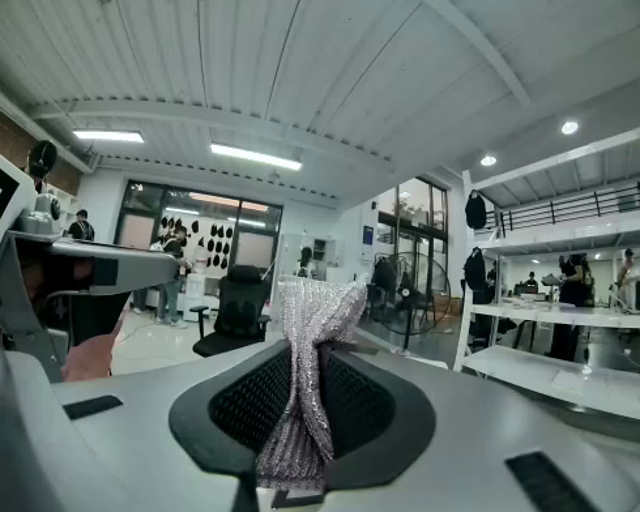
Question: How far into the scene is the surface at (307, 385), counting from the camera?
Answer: 3.9 inches

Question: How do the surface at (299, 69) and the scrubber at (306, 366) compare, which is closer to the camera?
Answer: the scrubber at (306, 366)

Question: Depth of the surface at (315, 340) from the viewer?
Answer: 4.1 inches

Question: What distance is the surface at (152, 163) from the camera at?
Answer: 117.8 inches

